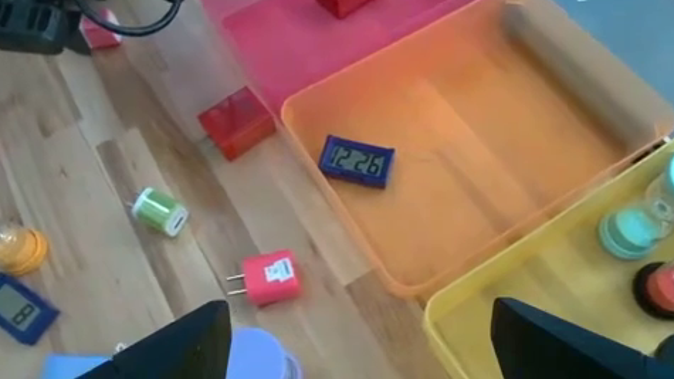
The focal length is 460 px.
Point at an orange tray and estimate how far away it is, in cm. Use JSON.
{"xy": [514, 115], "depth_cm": 42.6}
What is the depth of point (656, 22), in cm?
151.1
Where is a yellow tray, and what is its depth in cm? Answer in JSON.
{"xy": [555, 271], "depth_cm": 37.0}
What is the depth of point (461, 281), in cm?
31.2
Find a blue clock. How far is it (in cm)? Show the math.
Location: (354, 161)
Edges: (322, 154), (388, 169)
Span in pixels = √((388 - 322)² + (169 - 154)²) = 68 px
Physical span ≈ 6.0 cm
Distance from the camera = focal length × physical span / span in pixels = 460 × 6.0 / 68 = 40.6 cm
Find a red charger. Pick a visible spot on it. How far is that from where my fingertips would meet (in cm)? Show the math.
Where the fingertips would meet: at (370, 315), depth ≈ 10.9 cm
Red charger: at (268, 277), depth ≈ 35.1 cm
Forward = object depth - fingertip depth = 35.1 - 10.9 = 24.2 cm
Right of the fingertips ≈ -5.4 cm
Down from the fingertips ≈ 1.2 cm
Total distance = √(forward² + right² + down²) = √(24.2² + (-5.4)² + 1.2²) = 24.8 cm
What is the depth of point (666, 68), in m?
1.439
